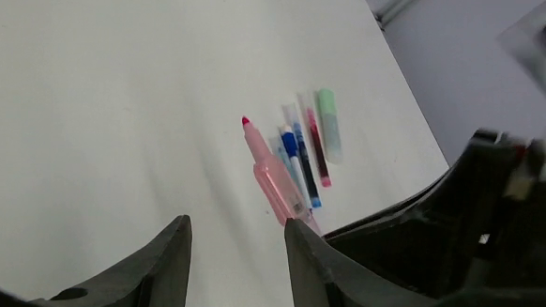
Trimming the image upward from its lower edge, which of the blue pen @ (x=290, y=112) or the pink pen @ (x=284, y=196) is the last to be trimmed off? The blue pen
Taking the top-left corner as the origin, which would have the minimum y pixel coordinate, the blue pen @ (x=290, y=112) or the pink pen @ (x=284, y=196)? The blue pen
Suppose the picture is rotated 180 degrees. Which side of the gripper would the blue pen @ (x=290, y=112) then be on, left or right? Left
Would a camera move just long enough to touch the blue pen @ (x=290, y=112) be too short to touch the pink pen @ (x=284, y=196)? No
